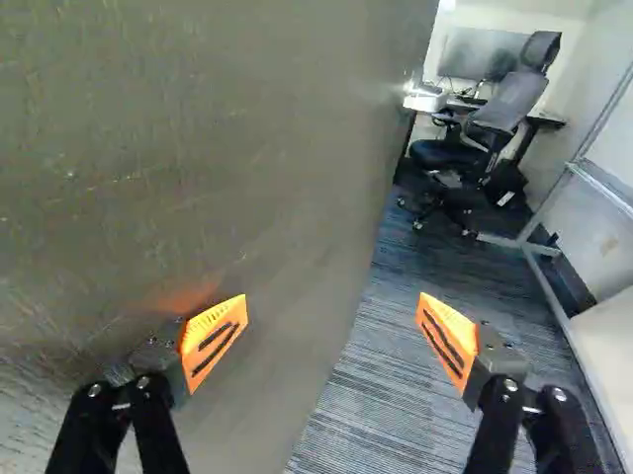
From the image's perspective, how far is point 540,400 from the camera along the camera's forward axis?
0.329 ft

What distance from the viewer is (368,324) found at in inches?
45.49

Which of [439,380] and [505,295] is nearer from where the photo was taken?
[439,380]

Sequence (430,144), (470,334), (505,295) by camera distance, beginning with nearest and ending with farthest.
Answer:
(470,334) → (505,295) → (430,144)

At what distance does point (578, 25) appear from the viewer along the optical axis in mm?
1828

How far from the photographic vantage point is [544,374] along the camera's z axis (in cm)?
101.9

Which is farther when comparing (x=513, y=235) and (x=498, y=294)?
(x=513, y=235)

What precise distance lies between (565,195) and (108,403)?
2.45 metres

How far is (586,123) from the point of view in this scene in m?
1.61

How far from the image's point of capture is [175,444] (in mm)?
83

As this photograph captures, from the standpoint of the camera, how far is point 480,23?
1998 millimetres

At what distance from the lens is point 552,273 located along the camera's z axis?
1534 mm

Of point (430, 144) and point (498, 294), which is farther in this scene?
point (430, 144)

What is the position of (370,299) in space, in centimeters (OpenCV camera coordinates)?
(24.3, 28.4, 127.2)

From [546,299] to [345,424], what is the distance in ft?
4.42

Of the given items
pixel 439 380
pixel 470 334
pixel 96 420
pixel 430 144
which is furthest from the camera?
pixel 430 144

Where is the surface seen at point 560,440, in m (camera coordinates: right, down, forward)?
(0.086, 0.072, 0.082)

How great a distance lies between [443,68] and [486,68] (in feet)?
1.15

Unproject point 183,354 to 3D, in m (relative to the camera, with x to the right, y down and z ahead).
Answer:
(-0.072, 0.054, 0.119)

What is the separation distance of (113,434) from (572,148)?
264.5 cm

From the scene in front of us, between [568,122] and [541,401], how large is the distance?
269.9cm

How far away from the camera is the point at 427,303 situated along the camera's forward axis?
165 millimetres

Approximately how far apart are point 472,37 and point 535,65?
861mm
